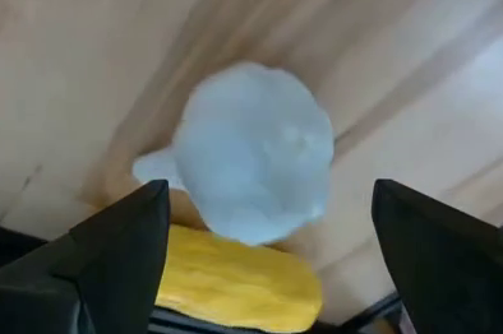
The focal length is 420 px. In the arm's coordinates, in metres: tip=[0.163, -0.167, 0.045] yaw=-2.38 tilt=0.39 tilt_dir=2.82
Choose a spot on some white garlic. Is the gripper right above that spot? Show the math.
White garlic: at (255, 171)
Where the gripper would land: (260, 166)
Error right in the image ≈ -0.001 m
Error up in the image ≈ -0.001 m
Image right, in the arm's axes = (cos(yaw), sin(yaw)) = (cos(-2.38), sin(-2.38)) = (-0.724, -0.690)
Image up, in the arm's axes = (-sin(yaw), cos(yaw)) = (0.690, -0.724)
Move = error right * image right + error up * image up = -0.001 * (-0.724, -0.690) + (-0.001) * (0.690, -0.724) = (0.000, 0.001) m
New position = tip + move = (0.163, -0.167) + (0.000, 0.001) = (0.163, -0.166) m
Length of the move = sqrt(0.000^2 + 0.001^2) = 0.001 m
Lined up (within 0.02 m)? 0.001 < 0.02, so yes
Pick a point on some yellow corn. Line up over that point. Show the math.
Yellow corn: at (230, 277)
Where the gripper would land: (260, 166)
Error right in the image ≈ -0.007 m
Error up in the image ≈ -0.081 m
Image right, in the arm's axes = (cos(yaw), sin(yaw)) = (cos(-2.38), sin(-2.38)) = (-0.724, -0.690)
Image up, in the arm's axes = (-sin(yaw), cos(yaw)) = (0.690, -0.724)
Move = error right * image right + error up * image up = -0.007 * (-0.724, -0.690) + (-0.081) * (0.690, -0.724) = (-0.051, 0.063) m
New position = tip + move = (0.163, -0.167) + (-0.051, 0.063) = (0.112, -0.104) m
Length of the move = sqrt((-0.051)^2 + 0.063^2) = 0.081 m
Lined up already (within 0.02 m)? 0.081 >= 0.02, so no
